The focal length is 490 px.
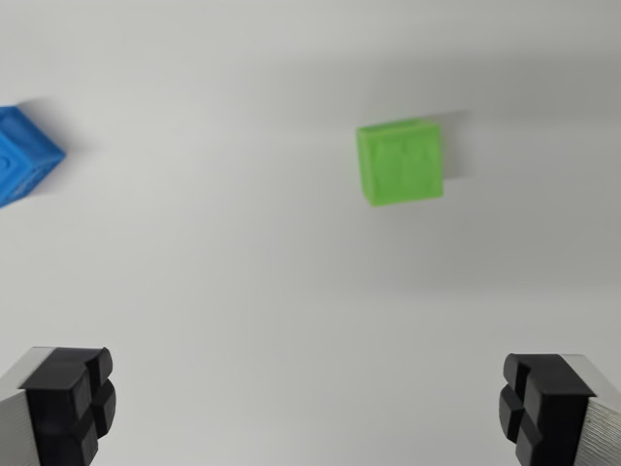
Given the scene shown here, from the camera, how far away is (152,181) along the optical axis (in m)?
0.408

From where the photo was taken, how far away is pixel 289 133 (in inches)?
15.79

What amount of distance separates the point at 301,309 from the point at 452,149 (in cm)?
19.0

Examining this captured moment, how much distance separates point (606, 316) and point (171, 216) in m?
0.401

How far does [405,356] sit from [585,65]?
28.9cm

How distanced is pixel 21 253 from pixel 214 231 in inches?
6.48

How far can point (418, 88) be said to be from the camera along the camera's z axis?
1.295 ft

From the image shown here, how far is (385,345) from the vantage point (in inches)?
17.93

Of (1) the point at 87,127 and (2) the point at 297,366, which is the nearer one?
(1) the point at 87,127

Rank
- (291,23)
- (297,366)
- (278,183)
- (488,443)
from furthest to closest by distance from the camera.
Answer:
1. (488,443)
2. (297,366)
3. (278,183)
4. (291,23)

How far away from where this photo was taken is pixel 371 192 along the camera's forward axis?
36.7cm

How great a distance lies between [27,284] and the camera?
0.429m

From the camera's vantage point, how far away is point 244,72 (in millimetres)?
387

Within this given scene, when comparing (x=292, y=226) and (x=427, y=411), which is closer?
(x=292, y=226)

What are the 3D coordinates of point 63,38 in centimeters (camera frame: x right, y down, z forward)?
(-19.4, -15.0, 37.7)

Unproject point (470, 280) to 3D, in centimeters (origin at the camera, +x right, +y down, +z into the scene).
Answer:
(13.6, 4.1, 44.0)

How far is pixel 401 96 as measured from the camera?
0.396 meters

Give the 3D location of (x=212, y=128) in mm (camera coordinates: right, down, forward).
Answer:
(-86, -86, 398)

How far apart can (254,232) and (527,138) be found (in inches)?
9.47

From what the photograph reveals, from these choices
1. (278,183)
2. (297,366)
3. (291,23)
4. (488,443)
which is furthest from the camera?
(488,443)

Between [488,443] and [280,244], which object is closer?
[280,244]

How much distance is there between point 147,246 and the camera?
16.65 inches

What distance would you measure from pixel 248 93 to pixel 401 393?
30.6cm
